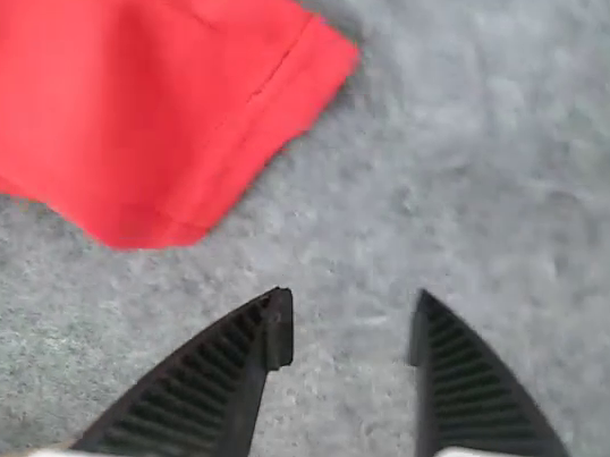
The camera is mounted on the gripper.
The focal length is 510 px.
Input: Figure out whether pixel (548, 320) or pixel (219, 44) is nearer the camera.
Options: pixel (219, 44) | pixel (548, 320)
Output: pixel (219, 44)
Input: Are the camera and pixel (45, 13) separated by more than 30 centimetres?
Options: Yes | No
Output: No
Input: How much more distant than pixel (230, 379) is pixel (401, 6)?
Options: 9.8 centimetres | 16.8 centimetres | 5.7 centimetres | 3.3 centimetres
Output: 5.7 centimetres
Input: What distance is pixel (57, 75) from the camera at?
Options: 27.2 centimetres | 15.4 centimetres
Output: 15.4 centimetres
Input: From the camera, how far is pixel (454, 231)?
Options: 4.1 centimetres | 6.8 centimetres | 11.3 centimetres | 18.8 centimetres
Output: 18.8 centimetres
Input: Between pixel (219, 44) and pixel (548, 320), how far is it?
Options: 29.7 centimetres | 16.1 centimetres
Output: 16.1 centimetres
